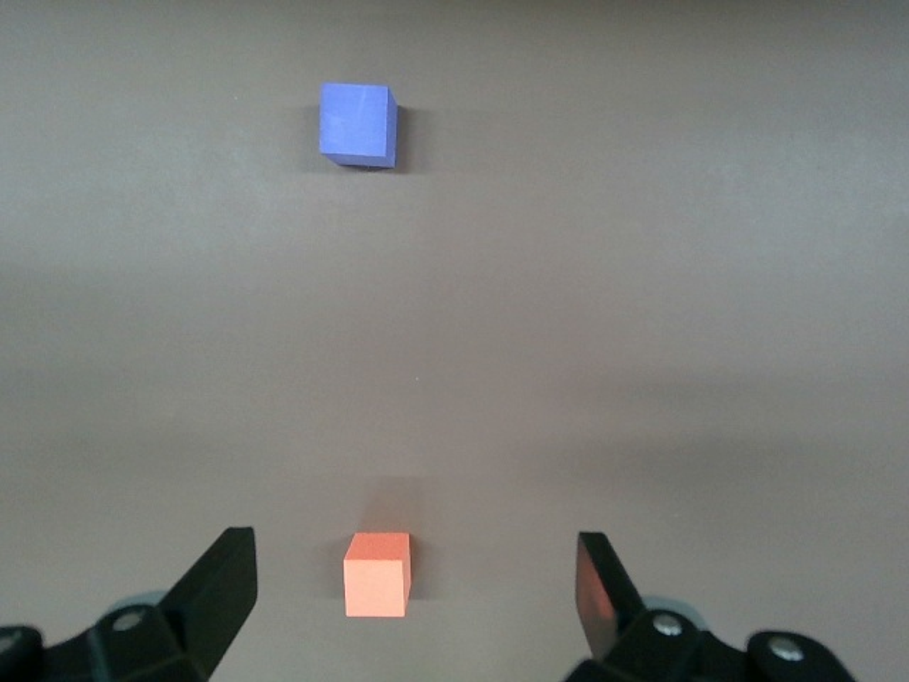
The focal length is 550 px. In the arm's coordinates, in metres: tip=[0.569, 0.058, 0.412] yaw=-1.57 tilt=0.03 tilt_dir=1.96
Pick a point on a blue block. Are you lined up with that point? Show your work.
Blue block: at (358, 114)
Spot straight below the gripper: (455, 349)
Gap right in the picture ~ -0.082 m
Gap up in the picture ~ 0.219 m
Picture right, in the arm's axes = (cos(yaw), sin(yaw)) = (cos(-1.57), sin(-1.57)) = (0.001, -1.000)
Picture up, in the arm's axes = (-sin(yaw), cos(yaw)) = (1.000, 0.001)
Move = gap right * picture right + gap up * picture up = -0.082 * (0.001, -1.000) + 0.219 * (1.000, 0.001) = (0.219, 0.082) m
New position = tip + move = (0.569, 0.058) + (0.219, 0.082) = (0.788, 0.140) m
Distance to move = sqrt(0.219**2 + 0.082**2) = 0.234 m
Lined up (within 0.02 m)? 0.234 >= 0.02, so no
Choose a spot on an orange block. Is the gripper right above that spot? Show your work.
Orange block: at (377, 560)
Spot straight below the gripper: (455, 349)
Gap right in the picture ~ -0.081 m
Gap up in the picture ~ -0.210 m
Picture right, in the arm's axes = (cos(yaw), sin(yaw)) = (cos(-1.57), sin(-1.57)) = (0.001, -1.000)
Picture up, in the arm's axes = (-sin(yaw), cos(yaw)) = (1.000, 0.001)
Move = gap right * picture right + gap up * picture up = -0.081 * (0.001, -1.000) + (-0.210) * (1.000, 0.001) = (-0.210, 0.081) m
New position = tip + move = (0.569, 0.058) + (-0.210, 0.081) = (0.359, 0.139) m
Distance to move = sqrt((-0.210)**2 + 0.081**2) = 0.225 m
Lined up (within 0.02 m)? 0.225 >= 0.02, so no
